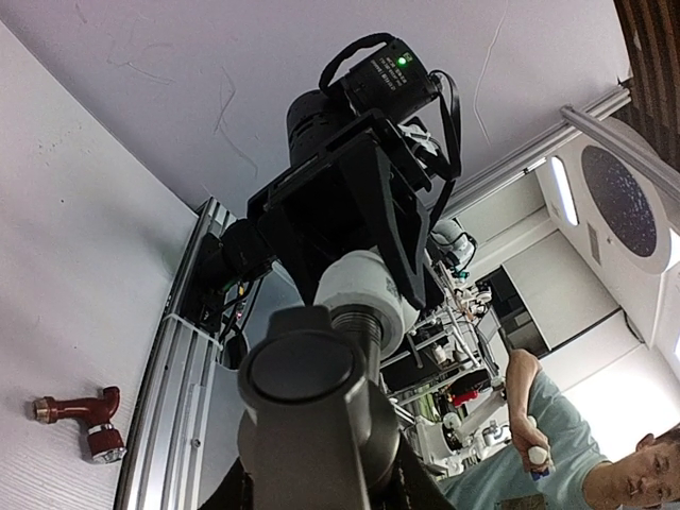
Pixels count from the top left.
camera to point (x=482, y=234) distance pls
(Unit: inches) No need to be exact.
about 220 in
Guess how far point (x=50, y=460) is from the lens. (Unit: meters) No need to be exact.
about 0.23 m
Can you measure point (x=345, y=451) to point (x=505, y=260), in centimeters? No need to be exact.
about 619 cm
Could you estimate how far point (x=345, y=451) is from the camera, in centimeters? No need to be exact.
about 5 cm
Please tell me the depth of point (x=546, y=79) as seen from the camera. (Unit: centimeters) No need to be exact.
about 57 cm
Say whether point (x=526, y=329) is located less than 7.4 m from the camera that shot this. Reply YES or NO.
YES
